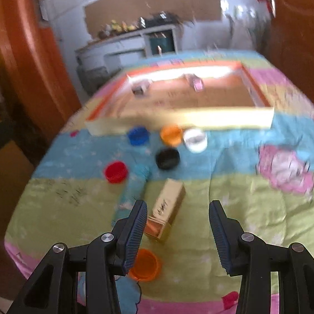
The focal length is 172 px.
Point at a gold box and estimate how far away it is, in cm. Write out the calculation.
Pixel: (166, 208)
Edges: (154, 204), (176, 214)
Size in pixels = √((176 - 154)² + (214 - 204)²) = 24 px
Physical size ≈ 2.2 cm
Distance = focal length · physical size / size in pixels = 172 · 2.2 / 24 = 15.8 cm
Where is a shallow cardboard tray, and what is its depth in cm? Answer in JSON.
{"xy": [182, 119], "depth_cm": 23.7}
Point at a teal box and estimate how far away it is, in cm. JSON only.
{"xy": [132, 191], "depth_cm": 17.9}
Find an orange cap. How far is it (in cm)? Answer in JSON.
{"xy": [144, 264], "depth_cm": 12.7}
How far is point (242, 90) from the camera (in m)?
0.310
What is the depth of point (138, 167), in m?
0.202
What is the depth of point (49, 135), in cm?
29.4
